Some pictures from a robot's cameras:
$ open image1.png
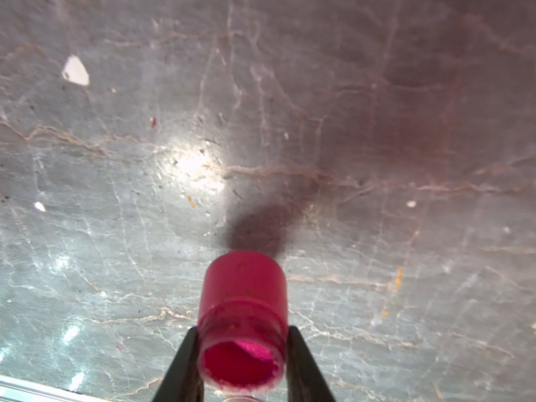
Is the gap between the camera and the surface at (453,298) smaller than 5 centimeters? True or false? False.
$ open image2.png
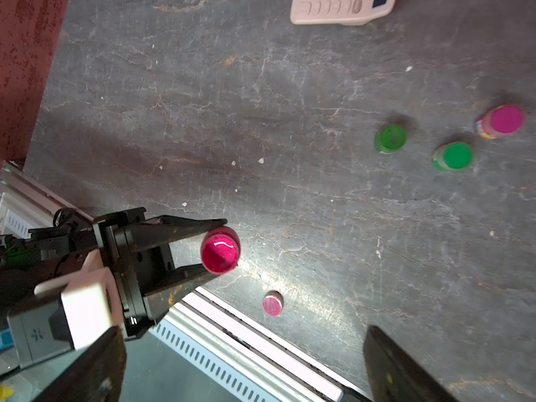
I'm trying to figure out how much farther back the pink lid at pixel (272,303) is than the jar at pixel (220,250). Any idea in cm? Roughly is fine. 22 centimeters.
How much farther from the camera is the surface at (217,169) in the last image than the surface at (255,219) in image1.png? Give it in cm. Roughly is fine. 34 centimeters.
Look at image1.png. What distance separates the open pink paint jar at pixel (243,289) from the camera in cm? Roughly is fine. 9 centimeters.
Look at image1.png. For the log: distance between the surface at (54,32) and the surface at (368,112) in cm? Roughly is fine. 10 centimeters.
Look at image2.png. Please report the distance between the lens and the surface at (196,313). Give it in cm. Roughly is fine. 47 centimeters.
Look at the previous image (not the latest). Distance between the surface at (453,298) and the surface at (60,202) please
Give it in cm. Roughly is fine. 18 centimeters.
